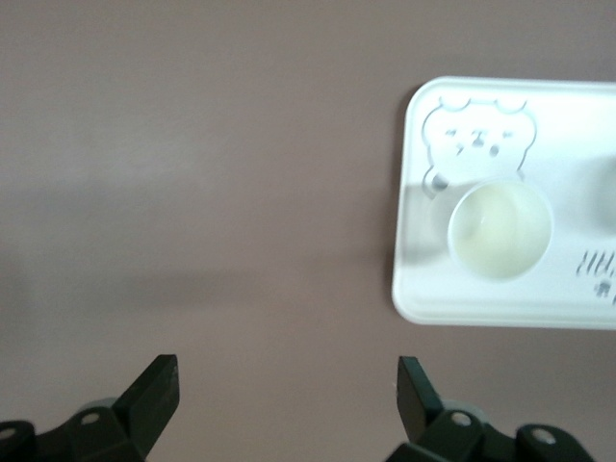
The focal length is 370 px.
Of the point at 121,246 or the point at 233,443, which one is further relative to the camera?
the point at 233,443

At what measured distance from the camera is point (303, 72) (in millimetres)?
326

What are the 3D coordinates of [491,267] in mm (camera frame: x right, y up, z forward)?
(155, -27, 320)

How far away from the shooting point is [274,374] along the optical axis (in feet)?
1.24

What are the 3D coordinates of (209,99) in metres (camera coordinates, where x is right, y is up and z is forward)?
(-0.090, 0.120, 0.330)

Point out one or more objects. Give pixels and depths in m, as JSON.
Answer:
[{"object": "tray", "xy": [433, 299], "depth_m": 0.360}, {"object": "bear-side cup", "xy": [500, 231], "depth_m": 0.349}]

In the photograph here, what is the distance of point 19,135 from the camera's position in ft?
1.10

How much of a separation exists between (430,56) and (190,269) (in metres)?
0.29

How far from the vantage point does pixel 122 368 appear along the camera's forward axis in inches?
14.88

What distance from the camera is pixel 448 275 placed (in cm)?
35.6

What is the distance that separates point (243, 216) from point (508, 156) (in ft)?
0.81

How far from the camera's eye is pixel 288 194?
0.34 metres

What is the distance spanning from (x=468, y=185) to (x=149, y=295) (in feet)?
1.05

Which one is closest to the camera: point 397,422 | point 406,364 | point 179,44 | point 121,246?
point 406,364

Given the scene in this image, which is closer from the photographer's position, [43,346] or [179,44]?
[179,44]

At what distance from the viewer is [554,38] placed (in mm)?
321

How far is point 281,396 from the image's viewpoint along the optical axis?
0.38 meters

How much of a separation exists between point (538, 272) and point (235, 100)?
32.7 centimetres
